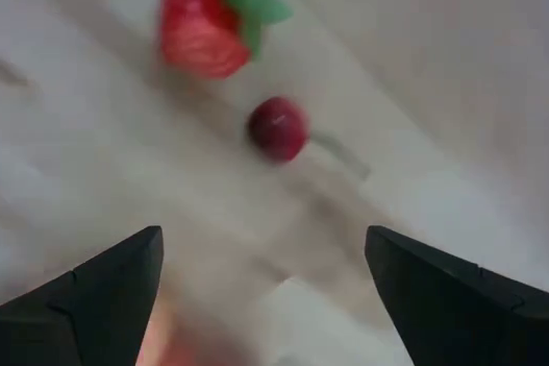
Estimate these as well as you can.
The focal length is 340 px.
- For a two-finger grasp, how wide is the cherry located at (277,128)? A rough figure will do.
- 2 cm
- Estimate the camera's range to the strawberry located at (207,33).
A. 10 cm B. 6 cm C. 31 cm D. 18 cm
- A.
